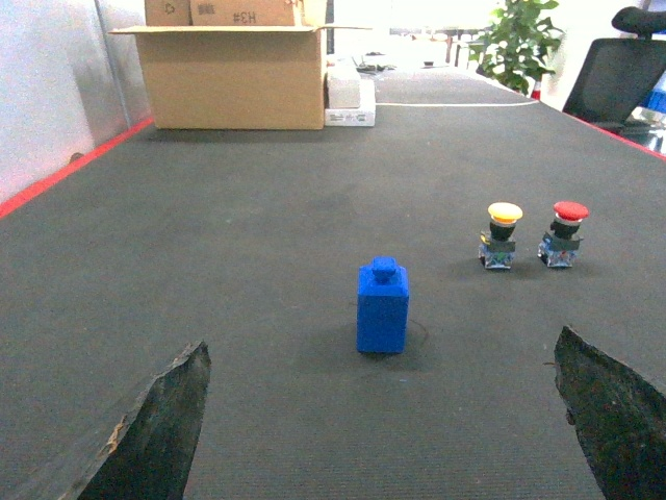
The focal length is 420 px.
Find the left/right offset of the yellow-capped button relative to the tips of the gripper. Right: 18.4 centimetres
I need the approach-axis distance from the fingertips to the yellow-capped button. 38.3 centimetres
